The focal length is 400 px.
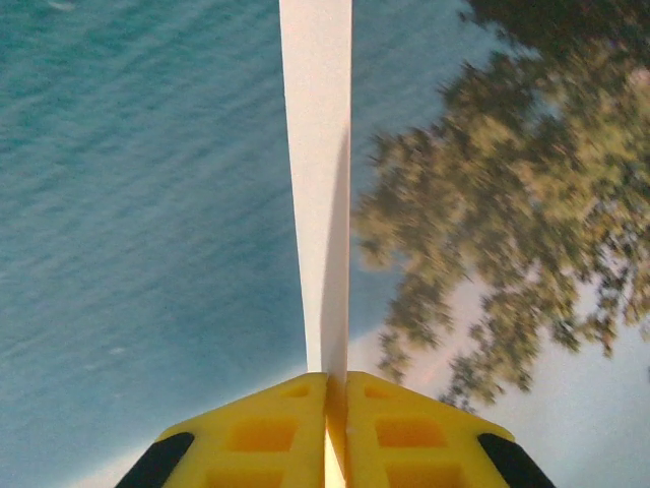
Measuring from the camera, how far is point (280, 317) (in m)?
0.114

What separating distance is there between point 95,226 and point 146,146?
0.024 m

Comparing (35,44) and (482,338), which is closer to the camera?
(35,44)

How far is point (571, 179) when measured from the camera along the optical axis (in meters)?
0.128

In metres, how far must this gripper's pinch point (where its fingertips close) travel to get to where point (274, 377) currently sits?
0.028

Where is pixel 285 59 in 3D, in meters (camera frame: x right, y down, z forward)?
(-0.012, -0.050, 0.108)

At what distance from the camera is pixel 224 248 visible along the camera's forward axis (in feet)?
0.360

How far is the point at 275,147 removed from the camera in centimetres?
10.9

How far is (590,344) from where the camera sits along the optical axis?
13.6 centimetres

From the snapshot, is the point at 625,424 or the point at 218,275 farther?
the point at 625,424

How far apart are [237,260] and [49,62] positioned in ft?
0.220

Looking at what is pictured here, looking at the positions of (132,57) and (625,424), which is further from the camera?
(625,424)

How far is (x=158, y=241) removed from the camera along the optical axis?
10.6cm

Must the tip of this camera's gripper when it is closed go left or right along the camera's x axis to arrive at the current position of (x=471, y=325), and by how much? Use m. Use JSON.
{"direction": "right", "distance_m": 0.044}

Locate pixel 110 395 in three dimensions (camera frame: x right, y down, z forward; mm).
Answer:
(-59, 41, 106)

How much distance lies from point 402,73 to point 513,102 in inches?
1.44

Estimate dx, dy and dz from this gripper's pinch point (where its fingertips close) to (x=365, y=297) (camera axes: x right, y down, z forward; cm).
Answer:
(0.9, -1.9, 2.6)

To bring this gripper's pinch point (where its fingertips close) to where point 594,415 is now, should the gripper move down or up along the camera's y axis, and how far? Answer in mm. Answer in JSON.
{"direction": "down", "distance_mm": 25}

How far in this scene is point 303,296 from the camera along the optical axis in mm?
116

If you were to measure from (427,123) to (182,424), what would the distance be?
0.099 meters

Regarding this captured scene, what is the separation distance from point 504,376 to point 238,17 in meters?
0.135

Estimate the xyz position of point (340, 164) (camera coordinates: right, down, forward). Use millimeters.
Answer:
(3, -23, 113)

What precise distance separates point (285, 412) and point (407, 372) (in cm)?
6.4

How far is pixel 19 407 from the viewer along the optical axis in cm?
10.2

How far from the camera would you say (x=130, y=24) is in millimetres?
100
